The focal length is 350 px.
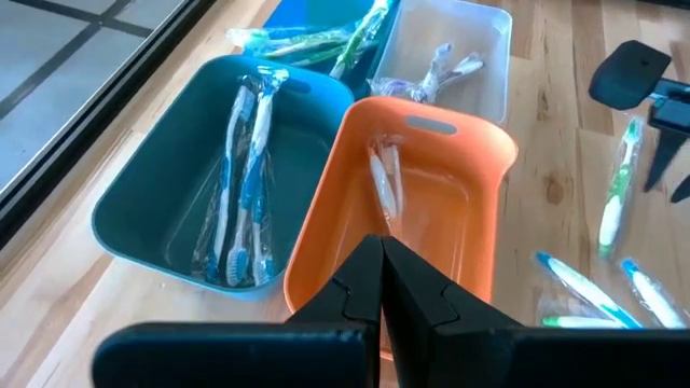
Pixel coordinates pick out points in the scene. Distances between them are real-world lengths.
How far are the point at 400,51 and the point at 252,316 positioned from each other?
1.145 feet

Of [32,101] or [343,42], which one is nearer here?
[343,42]

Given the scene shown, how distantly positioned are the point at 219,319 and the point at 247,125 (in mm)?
172

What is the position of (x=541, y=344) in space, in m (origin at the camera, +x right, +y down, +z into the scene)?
(0.020, 0.015, 0.035)

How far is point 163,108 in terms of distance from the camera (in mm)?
389

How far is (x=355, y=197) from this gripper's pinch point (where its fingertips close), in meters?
0.220

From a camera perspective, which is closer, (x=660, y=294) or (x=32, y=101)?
(x=660, y=294)

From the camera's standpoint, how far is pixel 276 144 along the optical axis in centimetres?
36.2

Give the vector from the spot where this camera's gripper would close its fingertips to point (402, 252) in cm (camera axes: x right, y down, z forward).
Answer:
(0.4, -0.4, -1.8)

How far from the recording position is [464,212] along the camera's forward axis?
33.0cm

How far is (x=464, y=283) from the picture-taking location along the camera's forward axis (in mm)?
291

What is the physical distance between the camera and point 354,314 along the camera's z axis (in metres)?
0.062

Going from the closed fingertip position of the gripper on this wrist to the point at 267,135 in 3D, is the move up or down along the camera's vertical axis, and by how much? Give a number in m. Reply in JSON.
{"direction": "up", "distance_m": 0.076}

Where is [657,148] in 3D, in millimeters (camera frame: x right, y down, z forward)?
(265, -42, 295)

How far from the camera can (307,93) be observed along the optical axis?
1.091ft

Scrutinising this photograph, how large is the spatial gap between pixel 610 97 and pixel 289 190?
0.945 feet

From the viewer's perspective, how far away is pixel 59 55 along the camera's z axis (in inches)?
64.47

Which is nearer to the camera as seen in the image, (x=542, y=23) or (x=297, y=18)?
(x=297, y=18)

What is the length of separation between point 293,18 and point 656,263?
1.509ft

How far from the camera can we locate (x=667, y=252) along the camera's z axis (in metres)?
0.326

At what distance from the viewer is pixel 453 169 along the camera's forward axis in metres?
0.341

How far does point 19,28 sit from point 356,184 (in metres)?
2.299

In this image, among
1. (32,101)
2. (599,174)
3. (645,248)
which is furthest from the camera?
(32,101)

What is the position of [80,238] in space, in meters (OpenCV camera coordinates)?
(-0.239, 0.037, 0.309)

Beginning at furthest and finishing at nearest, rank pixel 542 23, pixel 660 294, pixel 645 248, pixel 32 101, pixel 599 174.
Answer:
1. pixel 32 101
2. pixel 542 23
3. pixel 599 174
4. pixel 645 248
5. pixel 660 294

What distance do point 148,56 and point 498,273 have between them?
0.443 meters

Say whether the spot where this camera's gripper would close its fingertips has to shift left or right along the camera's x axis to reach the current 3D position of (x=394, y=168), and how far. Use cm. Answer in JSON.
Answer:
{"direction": "right", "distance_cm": 3.4}
